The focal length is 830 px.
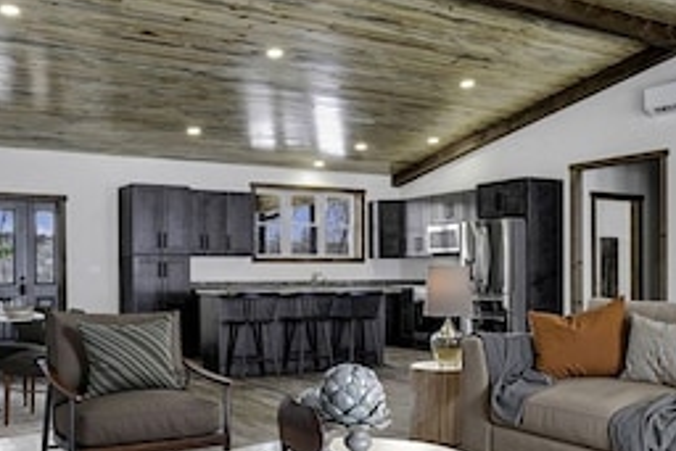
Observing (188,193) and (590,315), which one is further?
(188,193)

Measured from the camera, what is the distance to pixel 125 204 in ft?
32.2

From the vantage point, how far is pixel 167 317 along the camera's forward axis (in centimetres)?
434

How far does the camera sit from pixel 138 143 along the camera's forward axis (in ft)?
30.9

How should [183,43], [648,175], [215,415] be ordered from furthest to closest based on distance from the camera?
[648,175] → [183,43] → [215,415]

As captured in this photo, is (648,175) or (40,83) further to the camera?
(648,175)

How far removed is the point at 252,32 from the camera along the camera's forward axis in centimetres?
604

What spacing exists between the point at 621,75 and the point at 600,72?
0.26 metres

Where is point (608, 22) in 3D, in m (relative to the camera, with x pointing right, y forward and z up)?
(2.05, 6.19, 1.52)

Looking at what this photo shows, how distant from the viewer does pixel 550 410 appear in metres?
3.63

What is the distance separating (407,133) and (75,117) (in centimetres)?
340

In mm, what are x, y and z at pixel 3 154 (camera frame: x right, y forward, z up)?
(-3630, 9418, 758)

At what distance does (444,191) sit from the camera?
10159 millimetres

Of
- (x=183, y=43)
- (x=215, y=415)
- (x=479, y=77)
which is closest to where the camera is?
(x=215, y=415)

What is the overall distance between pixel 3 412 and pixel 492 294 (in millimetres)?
4812

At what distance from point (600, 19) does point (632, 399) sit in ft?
11.8

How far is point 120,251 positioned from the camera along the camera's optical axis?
9.90 m

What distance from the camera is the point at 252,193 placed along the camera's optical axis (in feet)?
34.6

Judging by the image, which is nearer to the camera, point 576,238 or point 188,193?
point 576,238

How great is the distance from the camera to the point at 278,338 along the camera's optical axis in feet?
27.7

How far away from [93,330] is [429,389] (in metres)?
1.78

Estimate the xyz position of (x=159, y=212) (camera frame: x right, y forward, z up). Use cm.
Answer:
(-204, 979, 13)

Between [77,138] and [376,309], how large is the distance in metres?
3.68
